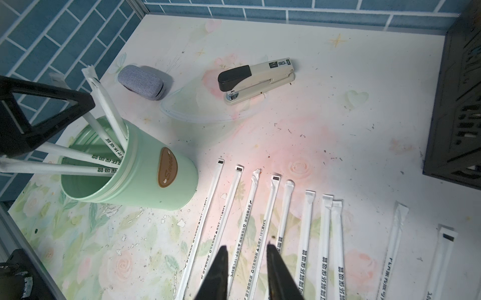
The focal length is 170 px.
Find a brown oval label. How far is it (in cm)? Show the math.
Location: (168, 167)
Edges: (165, 187), (170, 150)
Size in the image = sqrt((170 - 165)^2 + (187 - 150)^2) = 37 px
Actual size ≈ 5.5 cm
Depth = focal length * actual size / size in the image = 170 * 5.5 / 37 = 25.3 cm
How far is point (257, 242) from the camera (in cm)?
27.3
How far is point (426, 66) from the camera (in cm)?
29.2
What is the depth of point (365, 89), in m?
0.307
